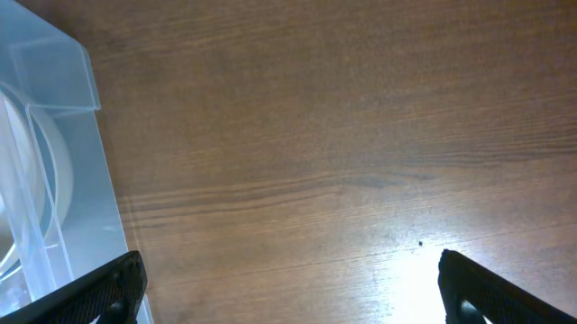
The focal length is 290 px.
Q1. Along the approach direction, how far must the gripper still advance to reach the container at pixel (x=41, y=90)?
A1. 22.1 centimeters

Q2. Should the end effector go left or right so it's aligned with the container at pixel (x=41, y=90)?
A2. left

